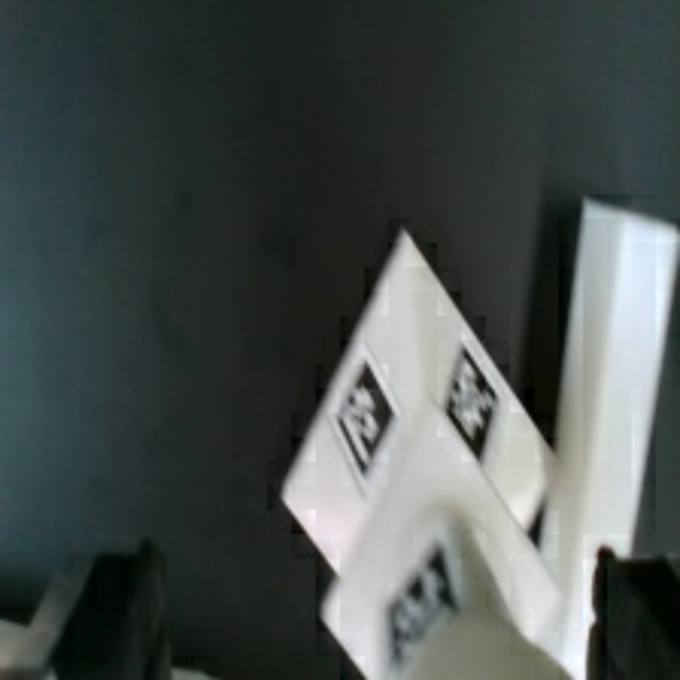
The range from the camera to the spot at pixel <642, 490> is 21.7 cm.
The camera is separated from the spot at pixel <371, 635> by 15.5 cm.
Measured from the camera, the spot at pixel <605, 83> is 19.4 cm away.
Measured from the camera, the farther of the spot at pixel <541, 177> and the spot at pixel <420, 441> is the spot at pixel <541, 177>.
The distance from the spot at pixel <387, 350> to the spot at pixel <538, 578> is 7.5 cm.
In this image, the depth of the spot at pixel <387, 350> is roughly 20.0 cm.
In this image, the depth of the spot at pixel <538, 578> is roughly 15.7 cm.
A string stretched from the spot at pixel <420, 441> to the spot at pixel <371, 635> would measure 3.9 cm.
